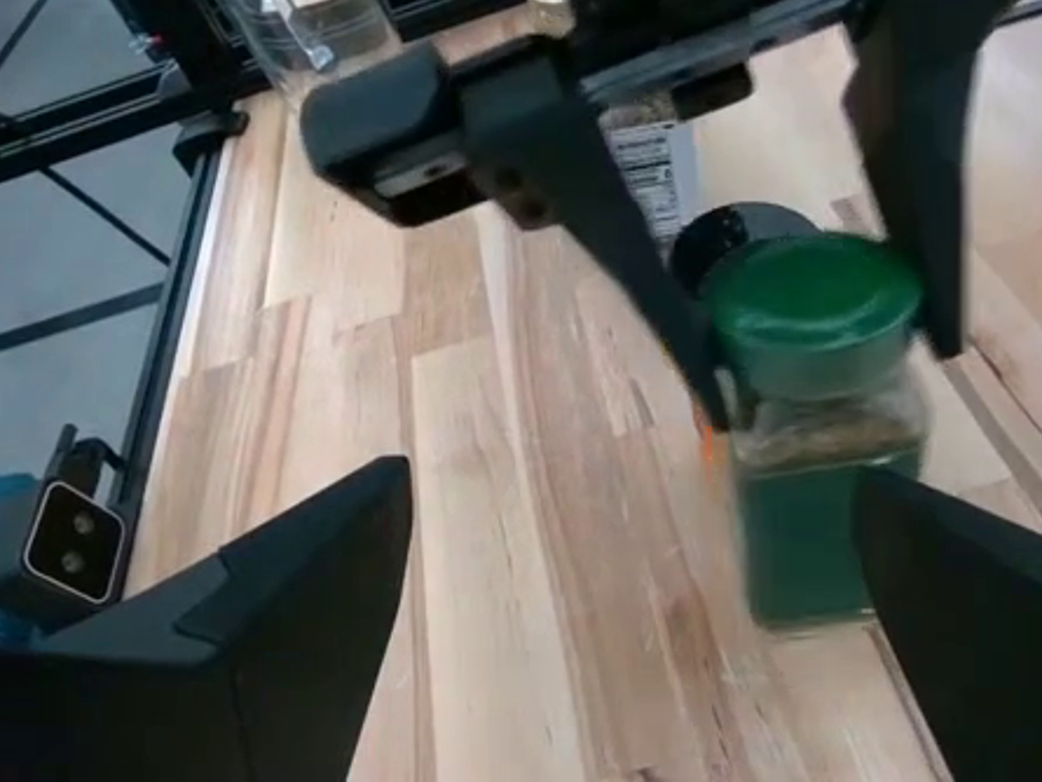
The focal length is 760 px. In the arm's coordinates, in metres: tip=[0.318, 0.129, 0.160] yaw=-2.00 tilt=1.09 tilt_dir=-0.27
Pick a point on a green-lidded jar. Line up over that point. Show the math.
Green-lidded jar: at (820, 429)
Where the gripper would land: (758, 772)
Error right in the image ~ 0.032 m
Error up in the image ~ 0.038 m
Image right, in the arm's axes = (cos(yaw), sin(yaw)) = (cos(-2.00), sin(-2.00)) = (-0.416, -0.909)
Image up, in the arm's axes = (-sin(yaw), cos(yaw)) = (0.909, -0.416)
Move = error right * image right + error up * image up = 0.032 * (-0.416, -0.909) + 0.038 * (0.909, -0.416) = (0.021, -0.045) m
Goal = tip + move = (0.318, 0.129) + (0.021, -0.045) = (0.339, 0.084) m
Distance to move = sqrt(0.021**2 + (-0.045)**2) = 0.050 m
Lined up already (within 0.02 m)? 0.050 >= 0.02, so no
